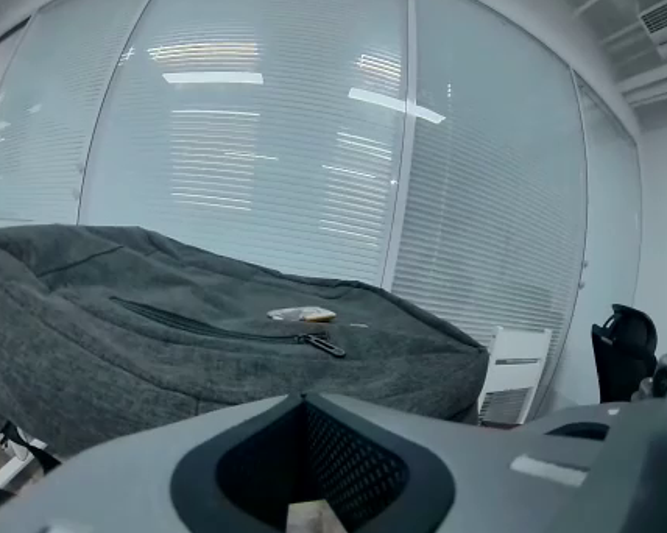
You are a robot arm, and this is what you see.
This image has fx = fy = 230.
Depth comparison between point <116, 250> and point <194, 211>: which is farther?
point <194, 211>

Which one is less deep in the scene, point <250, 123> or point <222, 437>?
point <222, 437>

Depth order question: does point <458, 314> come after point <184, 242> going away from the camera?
yes

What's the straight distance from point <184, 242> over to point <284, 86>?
approximately 23.9 in

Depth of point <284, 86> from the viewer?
approximately 26.2 in

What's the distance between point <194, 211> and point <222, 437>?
approximately 29.5 in

